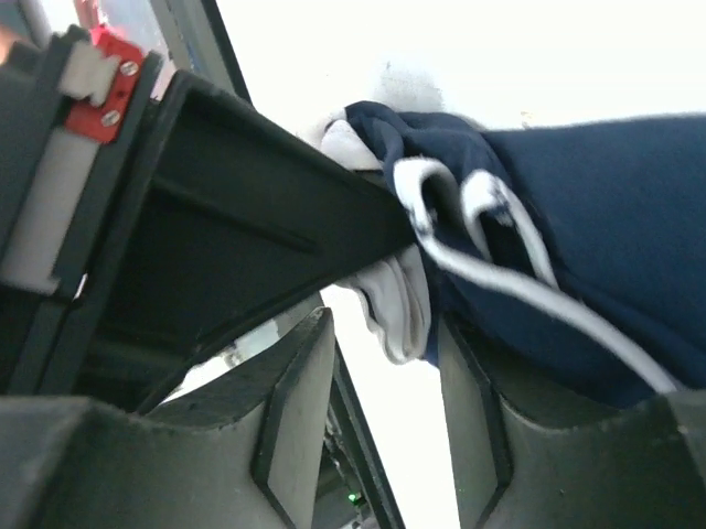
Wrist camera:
the point at [528, 236] depth	9.9 cm
depth of the point at [118, 292]	10.9 cm
the point at [530, 55] distance from viewpoint	9.5 cm
camera range to the point at [682, 382]	8.3 cm
further back: the point at [183, 295] or the point at [120, 162]	the point at [183, 295]
the point at [646, 216] depth from viewpoint	8.0 cm
3D distance between the point at [118, 292] and the point at [530, 55]	10.2 cm
